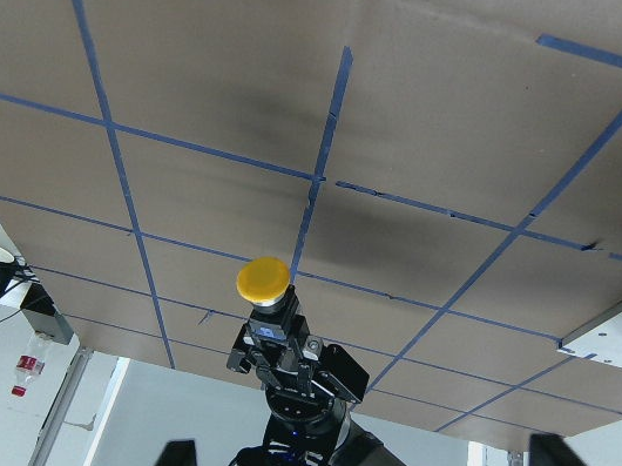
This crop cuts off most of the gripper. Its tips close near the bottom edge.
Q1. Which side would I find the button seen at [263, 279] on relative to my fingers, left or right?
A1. Left.

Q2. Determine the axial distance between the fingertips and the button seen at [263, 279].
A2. 10.1 in.

